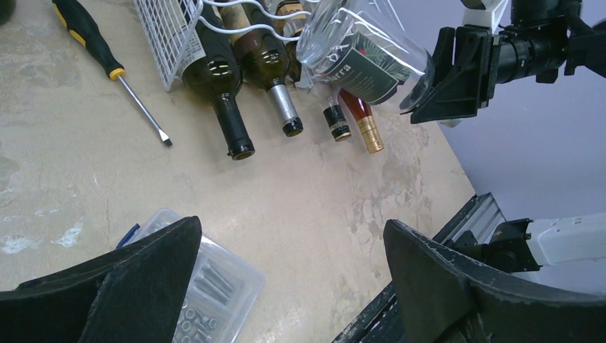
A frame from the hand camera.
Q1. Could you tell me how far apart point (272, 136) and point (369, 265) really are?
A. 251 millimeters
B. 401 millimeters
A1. A

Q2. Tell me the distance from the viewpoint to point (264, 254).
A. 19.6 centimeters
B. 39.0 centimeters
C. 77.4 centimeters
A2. B

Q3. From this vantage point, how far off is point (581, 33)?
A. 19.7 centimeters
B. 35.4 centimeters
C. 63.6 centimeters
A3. B

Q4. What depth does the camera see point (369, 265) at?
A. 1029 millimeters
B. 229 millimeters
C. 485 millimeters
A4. C

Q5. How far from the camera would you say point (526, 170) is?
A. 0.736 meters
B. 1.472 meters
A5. A

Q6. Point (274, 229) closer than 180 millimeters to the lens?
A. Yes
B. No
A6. B

